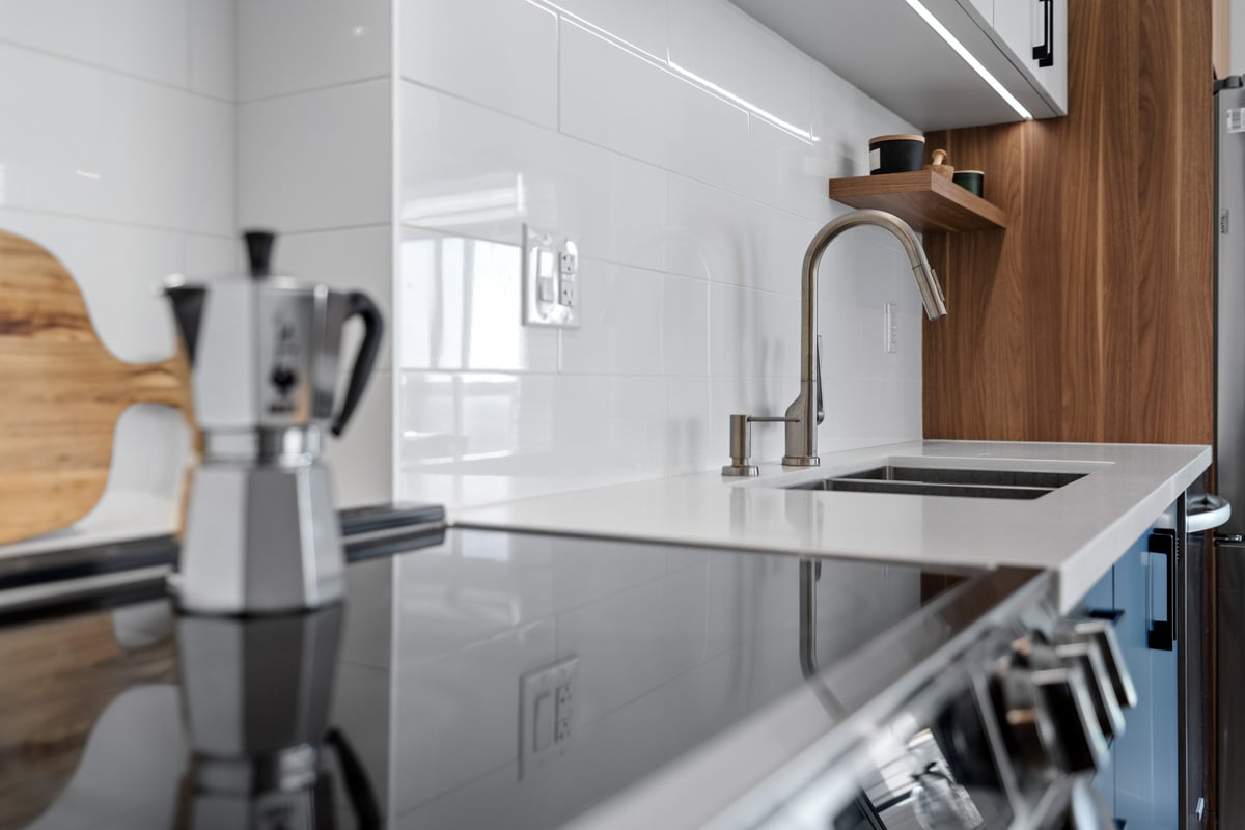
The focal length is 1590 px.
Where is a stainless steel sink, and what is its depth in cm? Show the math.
Location: (947, 482)
Edge pixels: (791, 486), (1082, 475)
Apparent span = √((1082 − 791)² + (486 − 475)²) = 291 px
Actual span ≈ 47.0 cm
Distance from the camera = focal length × actual span ÷ apparent span = 1590 × 47.0 ÷ 291 = 256.8 cm
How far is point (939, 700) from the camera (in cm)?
118.1
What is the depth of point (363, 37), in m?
1.724
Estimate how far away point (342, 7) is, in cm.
173.9
